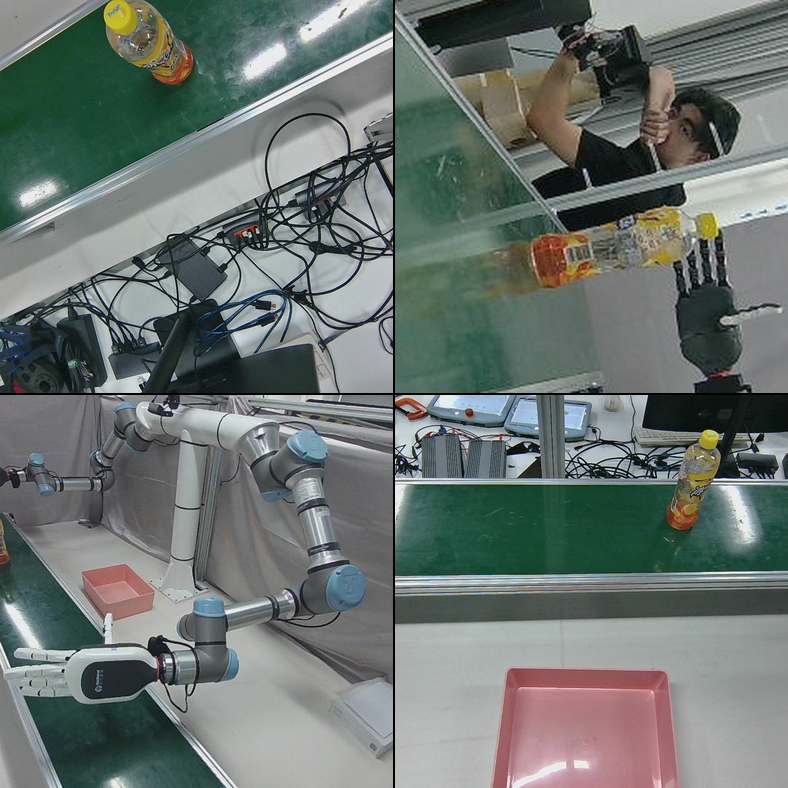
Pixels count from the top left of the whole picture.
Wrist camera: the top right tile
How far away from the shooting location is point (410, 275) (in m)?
0.395

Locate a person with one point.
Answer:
(627, 142)

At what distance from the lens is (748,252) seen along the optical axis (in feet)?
5.841

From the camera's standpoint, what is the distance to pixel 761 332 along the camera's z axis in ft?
5.735

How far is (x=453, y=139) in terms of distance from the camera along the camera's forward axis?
0.615 metres

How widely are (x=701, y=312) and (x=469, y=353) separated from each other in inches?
38.57

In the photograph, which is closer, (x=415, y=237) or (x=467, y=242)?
(x=415, y=237)

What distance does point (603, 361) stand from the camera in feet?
5.714

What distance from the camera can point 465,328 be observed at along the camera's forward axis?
498mm

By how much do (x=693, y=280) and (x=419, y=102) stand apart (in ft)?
3.413

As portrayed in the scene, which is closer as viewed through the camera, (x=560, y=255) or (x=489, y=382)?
(x=489, y=382)

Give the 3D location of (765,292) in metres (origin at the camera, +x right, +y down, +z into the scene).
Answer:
(0.383, 0.214, 1.762)

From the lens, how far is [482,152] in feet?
2.436

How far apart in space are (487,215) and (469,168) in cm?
5.5

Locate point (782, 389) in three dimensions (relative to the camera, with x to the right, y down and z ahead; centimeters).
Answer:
(41.2, 42.0, 172.0)

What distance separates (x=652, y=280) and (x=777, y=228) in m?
0.298

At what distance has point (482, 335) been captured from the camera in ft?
1.827
